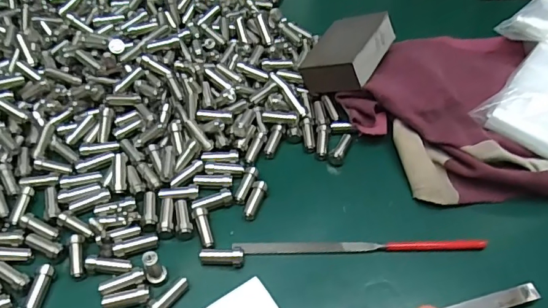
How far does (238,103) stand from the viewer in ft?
1.16

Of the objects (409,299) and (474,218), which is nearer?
(409,299)

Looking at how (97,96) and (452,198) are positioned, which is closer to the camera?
(452,198)

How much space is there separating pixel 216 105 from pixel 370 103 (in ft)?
0.37

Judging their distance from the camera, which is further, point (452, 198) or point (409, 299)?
point (452, 198)

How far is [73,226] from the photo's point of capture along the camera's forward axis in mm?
296

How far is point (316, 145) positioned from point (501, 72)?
16.8 cm

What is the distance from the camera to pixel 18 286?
0.27 meters

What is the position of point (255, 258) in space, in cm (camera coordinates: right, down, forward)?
(-1.1, 6.5, 29.1)

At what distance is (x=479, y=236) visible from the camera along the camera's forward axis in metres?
0.30

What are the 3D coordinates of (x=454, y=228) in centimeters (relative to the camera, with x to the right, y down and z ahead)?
(11.6, 4.8, 30.2)

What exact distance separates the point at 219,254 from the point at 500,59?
28.9 centimetres

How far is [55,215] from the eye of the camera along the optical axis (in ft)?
0.98

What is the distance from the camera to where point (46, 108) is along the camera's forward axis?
0.35m

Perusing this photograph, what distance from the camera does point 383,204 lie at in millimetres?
314

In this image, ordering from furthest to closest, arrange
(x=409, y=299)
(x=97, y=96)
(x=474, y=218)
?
1. (x=97, y=96)
2. (x=474, y=218)
3. (x=409, y=299)

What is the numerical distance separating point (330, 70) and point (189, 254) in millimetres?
162

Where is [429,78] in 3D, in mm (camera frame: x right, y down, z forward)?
(115, -56, 348)

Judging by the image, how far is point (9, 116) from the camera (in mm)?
349

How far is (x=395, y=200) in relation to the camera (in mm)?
316

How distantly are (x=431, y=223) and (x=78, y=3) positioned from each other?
34.2cm

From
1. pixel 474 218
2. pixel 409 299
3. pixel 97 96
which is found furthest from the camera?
pixel 97 96

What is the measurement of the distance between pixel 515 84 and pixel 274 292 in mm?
225
